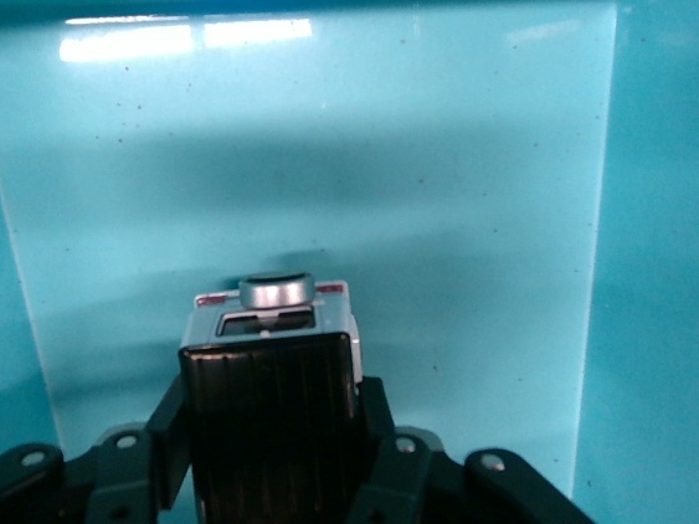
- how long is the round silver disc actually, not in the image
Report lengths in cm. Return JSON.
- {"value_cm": 2.3}
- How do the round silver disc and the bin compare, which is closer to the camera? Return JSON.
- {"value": "round silver disc"}
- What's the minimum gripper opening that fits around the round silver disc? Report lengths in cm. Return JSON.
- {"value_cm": 1.1}
